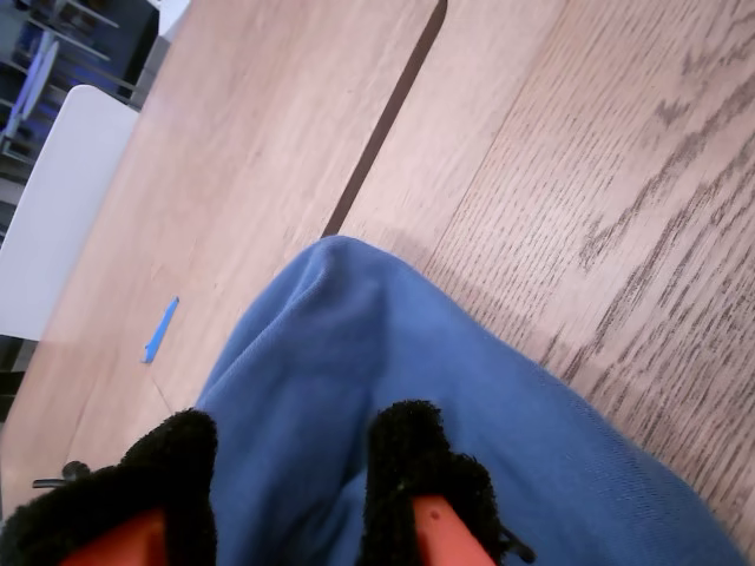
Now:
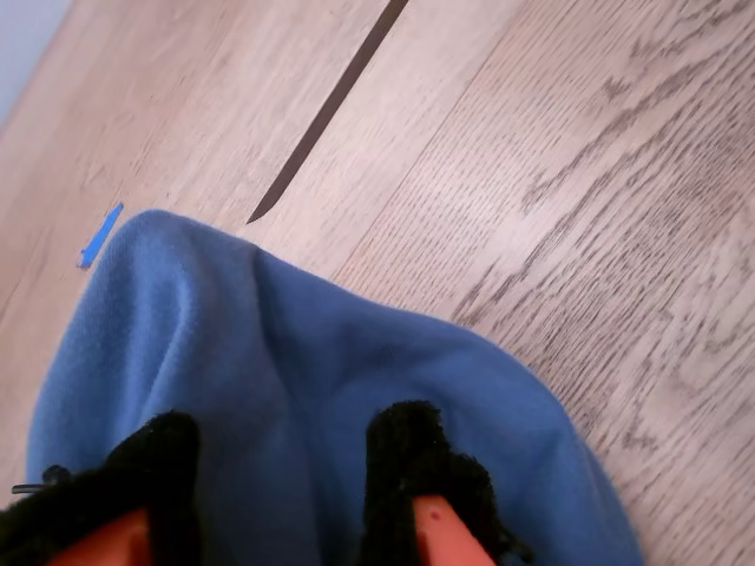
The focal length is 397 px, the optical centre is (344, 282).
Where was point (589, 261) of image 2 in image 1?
[681, 322]
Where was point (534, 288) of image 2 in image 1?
[616, 362]
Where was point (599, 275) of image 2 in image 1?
[699, 340]
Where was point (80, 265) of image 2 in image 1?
[144, 361]
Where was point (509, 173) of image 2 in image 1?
[558, 225]
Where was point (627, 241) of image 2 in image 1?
[727, 293]
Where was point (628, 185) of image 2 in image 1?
[713, 223]
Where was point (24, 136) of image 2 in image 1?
[101, 243]
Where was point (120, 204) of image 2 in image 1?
[176, 298]
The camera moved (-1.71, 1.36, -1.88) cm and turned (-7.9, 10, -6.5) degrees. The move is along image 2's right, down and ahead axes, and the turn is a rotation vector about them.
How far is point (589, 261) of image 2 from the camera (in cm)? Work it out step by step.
Same point in image 1: (681, 322)
Lens distortion: small
With the camera's turn undone = (681, 322) rotated by (7.9, -10, 6.5) degrees = (571, 295)
Disparity in y = 295 - 261 = 34 px
Pixels from centre = 295 - 282 = 13 px
Depth = (focal length * move down - pixels from centre * move ahead) / disparity = (397 * 1.36 - 13 * (-1.88)) / 34 = (539.92 - (-24.44)) / 34 = 564.36 / 34 = 16.6 cm
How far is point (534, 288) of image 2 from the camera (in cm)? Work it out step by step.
Same point in image 1: (616, 362)
Lens distortion: small
With the camera's turn undone = (616, 362) rotated by (7.9, -10, 6.5) degrees = (514, 325)
Disparity in y = 325 - 288 = 37 px
Pixels from centre = 325 - 282 = 43 px
Depth = (focal length * move down - pixels from centre * move ahead) / disparity = (397 * 1.36 - 43 * (-1.88)) / 37 = (539.92 - (-80.84)) / 37 = 620.76 / 37 = 16.8 cm
